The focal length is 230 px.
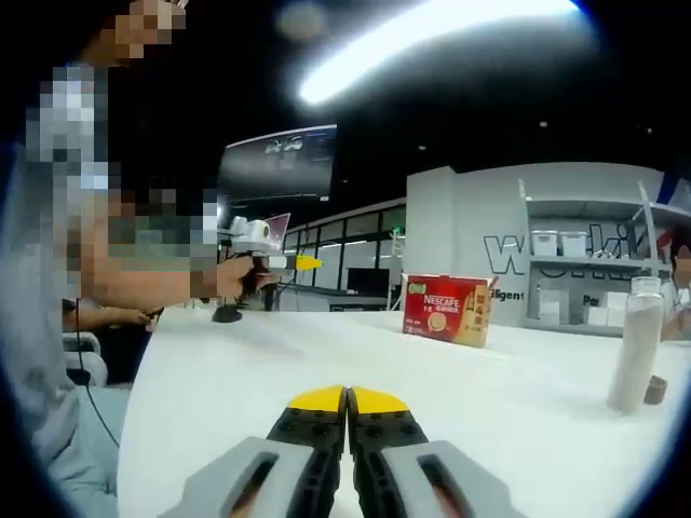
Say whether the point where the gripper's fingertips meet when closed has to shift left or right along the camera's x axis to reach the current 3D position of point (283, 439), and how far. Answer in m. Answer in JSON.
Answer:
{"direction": "left", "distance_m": 0.033}

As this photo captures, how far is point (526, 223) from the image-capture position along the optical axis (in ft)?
5.004

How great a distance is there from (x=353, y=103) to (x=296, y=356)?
7.937ft

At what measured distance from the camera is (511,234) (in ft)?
7.001

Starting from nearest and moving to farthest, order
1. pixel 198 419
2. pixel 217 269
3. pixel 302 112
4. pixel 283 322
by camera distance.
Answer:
1. pixel 198 419
2. pixel 217 269
3. pixel 283 322
4. pixel 302 112

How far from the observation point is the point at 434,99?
156.0cm

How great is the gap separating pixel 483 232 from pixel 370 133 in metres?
1.816

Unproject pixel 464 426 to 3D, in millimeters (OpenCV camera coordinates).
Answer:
(115, 145, 167)

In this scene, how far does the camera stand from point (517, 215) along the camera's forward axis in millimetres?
2066

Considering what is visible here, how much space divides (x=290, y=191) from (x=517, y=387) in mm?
894

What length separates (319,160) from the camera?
2.581 feet

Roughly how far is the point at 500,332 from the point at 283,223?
91.7cm

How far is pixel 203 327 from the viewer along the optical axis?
43.5cm

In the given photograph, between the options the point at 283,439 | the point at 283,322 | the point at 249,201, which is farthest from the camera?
the point at 249,201

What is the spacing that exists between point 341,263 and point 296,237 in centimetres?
160.0

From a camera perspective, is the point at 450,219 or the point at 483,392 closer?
the point at 483,392

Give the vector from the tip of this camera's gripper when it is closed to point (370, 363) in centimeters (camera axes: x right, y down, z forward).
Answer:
(2.8, 8.6, 23.8)

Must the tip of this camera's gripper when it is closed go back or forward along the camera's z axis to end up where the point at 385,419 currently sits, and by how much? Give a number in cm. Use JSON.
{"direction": "back", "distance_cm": 5.1}

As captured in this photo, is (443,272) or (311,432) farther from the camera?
(443,272)

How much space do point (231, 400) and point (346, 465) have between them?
0.435ft

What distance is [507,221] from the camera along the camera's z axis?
7.100 feet

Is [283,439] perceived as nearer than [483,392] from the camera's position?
Yes

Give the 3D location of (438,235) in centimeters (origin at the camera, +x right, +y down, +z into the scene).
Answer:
(113.8, -54.3, 264.9)

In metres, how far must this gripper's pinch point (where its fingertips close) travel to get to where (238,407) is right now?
0.145

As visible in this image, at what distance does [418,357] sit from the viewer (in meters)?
0.409

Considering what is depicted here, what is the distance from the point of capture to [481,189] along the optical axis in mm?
2422

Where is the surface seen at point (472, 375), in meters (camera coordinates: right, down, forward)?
(0.203, 0.156, 0.307)
